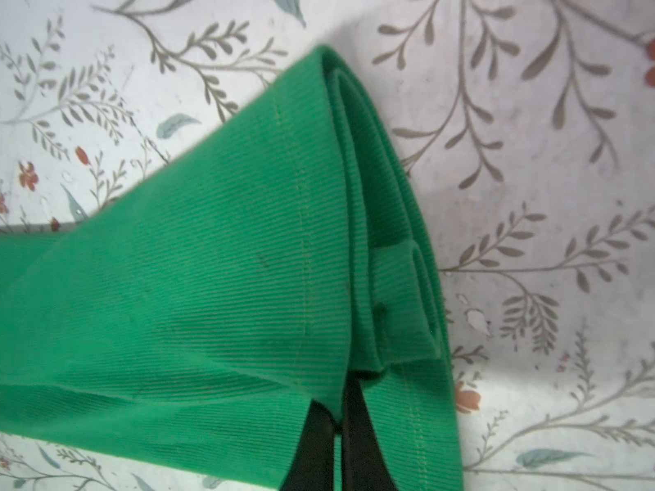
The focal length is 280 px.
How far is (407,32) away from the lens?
8.4 cm

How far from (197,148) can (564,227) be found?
0.133 metres

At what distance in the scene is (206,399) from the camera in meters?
0.126

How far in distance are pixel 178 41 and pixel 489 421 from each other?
18.7cm

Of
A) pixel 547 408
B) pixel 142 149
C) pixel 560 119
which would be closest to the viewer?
pixel 560 119

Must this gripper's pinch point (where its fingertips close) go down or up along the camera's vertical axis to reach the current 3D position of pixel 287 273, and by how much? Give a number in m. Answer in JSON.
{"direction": "up", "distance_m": 0.039}

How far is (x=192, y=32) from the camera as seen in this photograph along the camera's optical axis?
10.8 centimetres

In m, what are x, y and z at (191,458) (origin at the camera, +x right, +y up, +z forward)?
(-0.075, -0.110, 0.158)

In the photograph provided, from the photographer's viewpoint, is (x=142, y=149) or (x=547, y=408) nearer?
(x=547, y=408)

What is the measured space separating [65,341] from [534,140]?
222 millimetres

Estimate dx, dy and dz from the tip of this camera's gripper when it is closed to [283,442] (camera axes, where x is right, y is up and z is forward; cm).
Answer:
(-2.4, -4.0, 3.9)

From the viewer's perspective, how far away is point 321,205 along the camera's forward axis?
90 mm

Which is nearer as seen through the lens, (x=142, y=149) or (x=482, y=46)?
(x=482, y=46)

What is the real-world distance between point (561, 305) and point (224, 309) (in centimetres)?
12.0

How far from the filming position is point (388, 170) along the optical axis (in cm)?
9.0

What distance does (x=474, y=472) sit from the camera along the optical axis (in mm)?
113

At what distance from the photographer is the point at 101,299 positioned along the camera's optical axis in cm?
13.4

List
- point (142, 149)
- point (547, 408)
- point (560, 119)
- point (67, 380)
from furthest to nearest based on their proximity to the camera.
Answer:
point (67, 380), point (142, 149), point (547, 408), point (560, 119)

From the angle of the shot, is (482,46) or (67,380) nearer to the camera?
(482,46)

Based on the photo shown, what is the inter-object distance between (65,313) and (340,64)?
0.172m

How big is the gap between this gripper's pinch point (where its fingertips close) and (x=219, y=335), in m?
0.051

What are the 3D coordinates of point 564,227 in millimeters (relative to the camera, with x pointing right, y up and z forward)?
(74, 5, 82)

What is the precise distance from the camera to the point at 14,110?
0.497ft

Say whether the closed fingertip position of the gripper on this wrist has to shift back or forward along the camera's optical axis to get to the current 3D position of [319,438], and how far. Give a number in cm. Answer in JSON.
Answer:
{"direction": "back", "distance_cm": 2.7}

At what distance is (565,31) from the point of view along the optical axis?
0.072 meters

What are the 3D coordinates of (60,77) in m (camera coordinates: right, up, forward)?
(-0.128, 0.076, 0.136)

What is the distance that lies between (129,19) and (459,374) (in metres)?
0.190
